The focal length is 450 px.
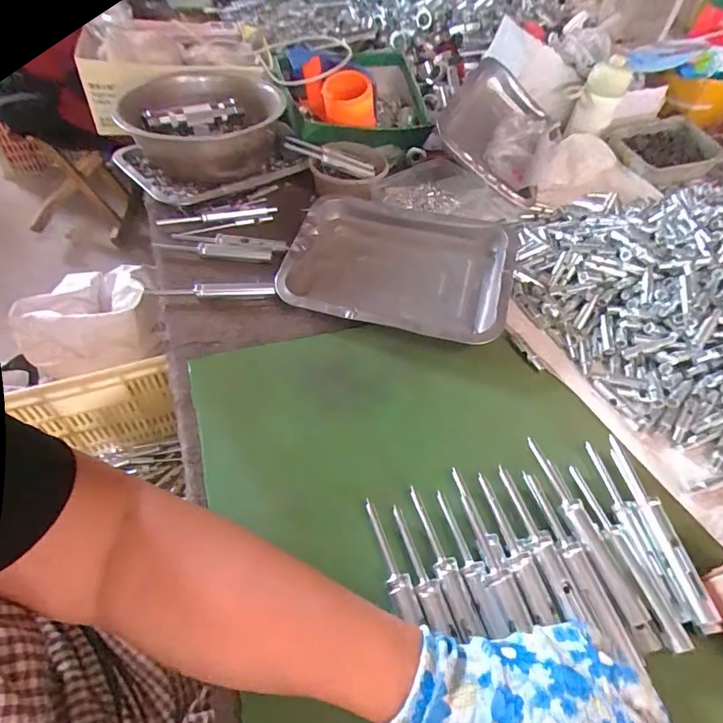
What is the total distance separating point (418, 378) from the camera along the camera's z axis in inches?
18.06

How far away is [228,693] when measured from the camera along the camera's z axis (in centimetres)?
28.8

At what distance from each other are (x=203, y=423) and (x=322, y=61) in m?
0.589

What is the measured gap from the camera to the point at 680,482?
16.09 inches

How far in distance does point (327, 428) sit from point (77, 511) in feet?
0.684

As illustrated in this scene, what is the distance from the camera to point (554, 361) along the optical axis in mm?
487

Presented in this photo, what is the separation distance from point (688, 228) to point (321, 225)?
457mm

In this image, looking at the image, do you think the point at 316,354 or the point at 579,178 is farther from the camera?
the point at 579,178

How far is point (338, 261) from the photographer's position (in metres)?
0.548

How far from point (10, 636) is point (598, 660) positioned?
1.013ft

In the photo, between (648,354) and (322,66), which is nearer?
(648,354)

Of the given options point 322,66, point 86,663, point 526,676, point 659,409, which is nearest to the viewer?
point 526,676

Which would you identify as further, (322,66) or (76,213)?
(76,213)

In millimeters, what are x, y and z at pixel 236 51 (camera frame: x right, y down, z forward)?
(-203, -504, 725)

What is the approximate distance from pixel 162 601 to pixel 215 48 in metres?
0.812

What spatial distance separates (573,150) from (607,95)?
0.102 m

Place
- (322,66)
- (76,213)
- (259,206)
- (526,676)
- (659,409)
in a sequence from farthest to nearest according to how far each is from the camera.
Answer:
(76,213) → (322,66) → (259,206) → (659,409) → (526,676)

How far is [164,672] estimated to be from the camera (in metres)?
0.401

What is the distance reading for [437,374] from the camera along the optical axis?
46.4 cm

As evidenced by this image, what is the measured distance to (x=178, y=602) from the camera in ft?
0.880

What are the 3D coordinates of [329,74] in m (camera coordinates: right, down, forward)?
(-0.047, -0.417, 0.649)

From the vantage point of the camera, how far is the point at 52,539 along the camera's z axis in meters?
0.255

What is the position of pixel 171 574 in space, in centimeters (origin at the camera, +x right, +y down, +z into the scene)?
(-11.6, 13.0, 27.3)
